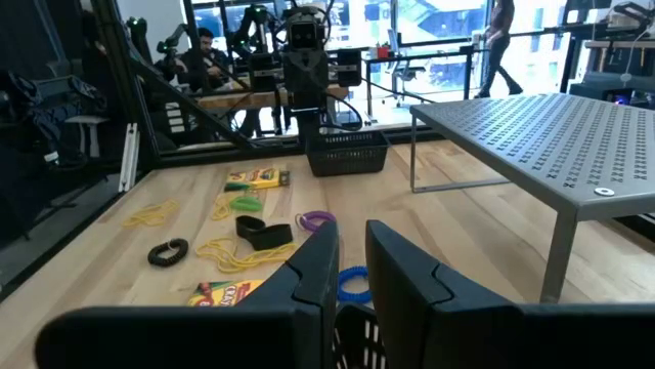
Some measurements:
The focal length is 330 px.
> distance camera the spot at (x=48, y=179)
72.0 cm
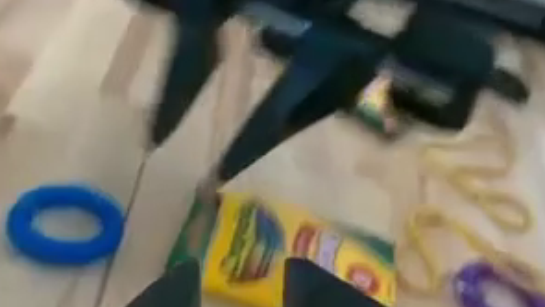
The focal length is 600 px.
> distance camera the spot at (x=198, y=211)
32.6 cm
